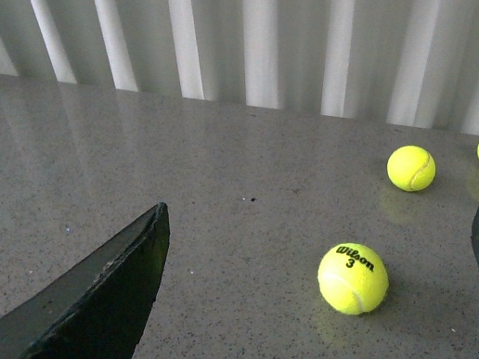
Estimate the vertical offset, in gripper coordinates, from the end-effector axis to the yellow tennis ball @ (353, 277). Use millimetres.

down by 212

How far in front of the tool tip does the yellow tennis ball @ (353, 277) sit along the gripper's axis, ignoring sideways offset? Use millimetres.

157

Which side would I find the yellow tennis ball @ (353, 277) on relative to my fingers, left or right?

right

